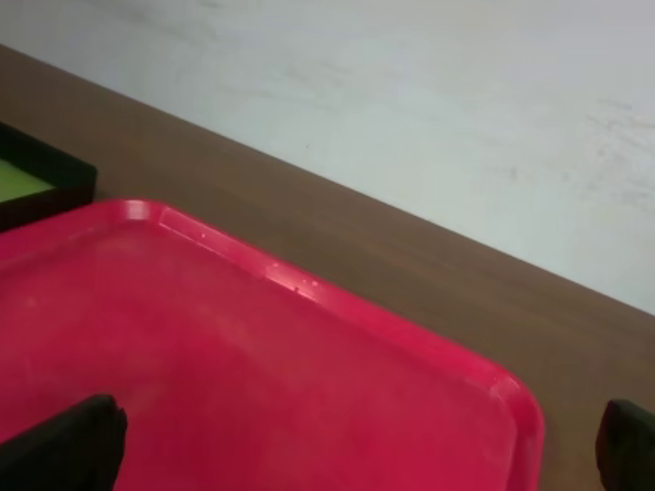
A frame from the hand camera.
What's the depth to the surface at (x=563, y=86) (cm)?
Around 51.7 cm.
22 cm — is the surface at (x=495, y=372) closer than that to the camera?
No.
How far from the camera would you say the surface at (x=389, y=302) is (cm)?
Around 45.6 cm.
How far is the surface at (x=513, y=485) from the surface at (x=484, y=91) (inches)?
Around 16.6 in.
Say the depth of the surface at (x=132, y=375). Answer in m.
Around 0.316 m.
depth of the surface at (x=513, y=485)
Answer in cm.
Around 29.9 cm.
